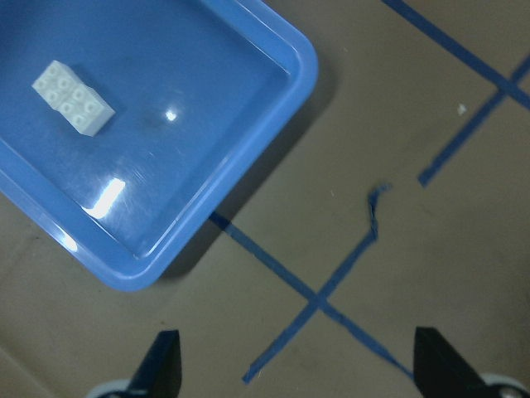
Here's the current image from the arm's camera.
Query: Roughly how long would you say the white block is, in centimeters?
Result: Approximately 6.8 cm
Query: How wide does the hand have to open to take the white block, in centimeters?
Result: Approximately 3.2 cm
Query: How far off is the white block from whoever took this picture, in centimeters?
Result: Approximately 34.0 cm
